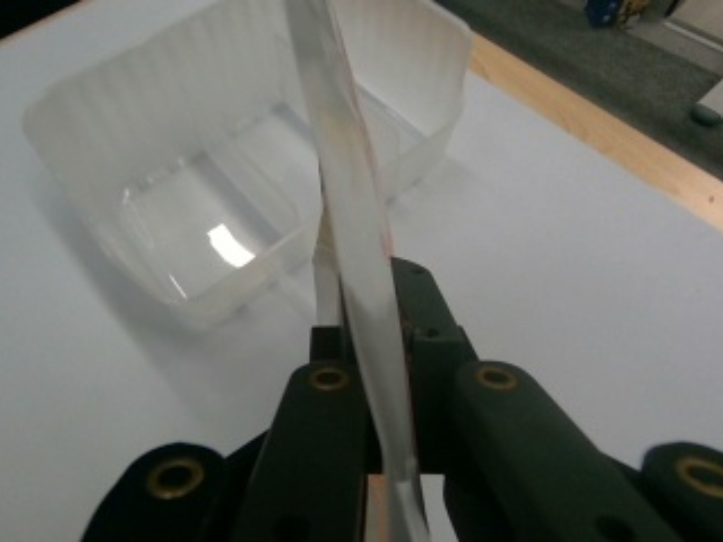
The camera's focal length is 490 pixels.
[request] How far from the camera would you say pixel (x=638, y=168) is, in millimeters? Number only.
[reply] 377
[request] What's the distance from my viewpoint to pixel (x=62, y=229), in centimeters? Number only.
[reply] 32.8
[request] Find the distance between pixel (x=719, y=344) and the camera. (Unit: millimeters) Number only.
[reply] 295
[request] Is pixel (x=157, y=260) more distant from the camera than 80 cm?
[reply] No.
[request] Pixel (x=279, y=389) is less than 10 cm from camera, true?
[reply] No.
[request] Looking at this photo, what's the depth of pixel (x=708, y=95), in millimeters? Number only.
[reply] 1225
